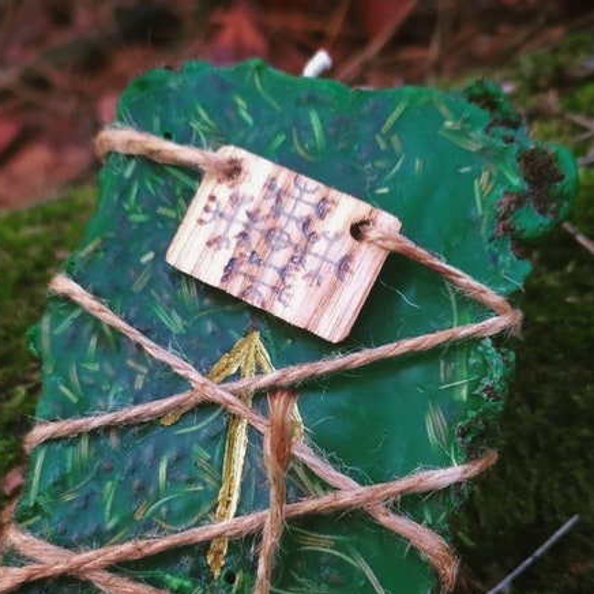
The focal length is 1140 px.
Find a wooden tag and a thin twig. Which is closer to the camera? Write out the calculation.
Wooden tag: at (281, 244), depth ≈ 21.0 cm
Thin twig: at (517, 571), depth ≈ 23.6 cm
Compare the depths: 21.0 < 23.6
Answer: wooden tag
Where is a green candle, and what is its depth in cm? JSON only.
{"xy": [220, 454], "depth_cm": 20.5}
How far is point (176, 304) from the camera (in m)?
0.214
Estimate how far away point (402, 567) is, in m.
0.201
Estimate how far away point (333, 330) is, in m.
0.205
